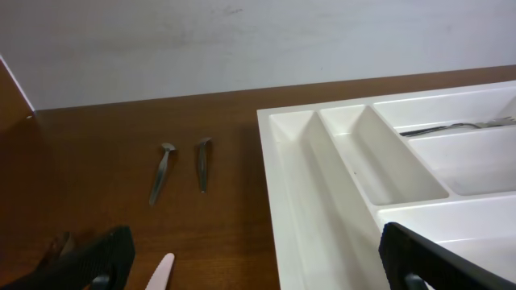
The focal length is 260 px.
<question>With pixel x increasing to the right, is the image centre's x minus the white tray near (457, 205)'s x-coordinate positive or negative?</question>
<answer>Negative.</answer>
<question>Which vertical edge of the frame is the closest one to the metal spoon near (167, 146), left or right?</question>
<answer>Left.</answer>
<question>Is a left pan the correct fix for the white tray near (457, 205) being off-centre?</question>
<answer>No.</answer>
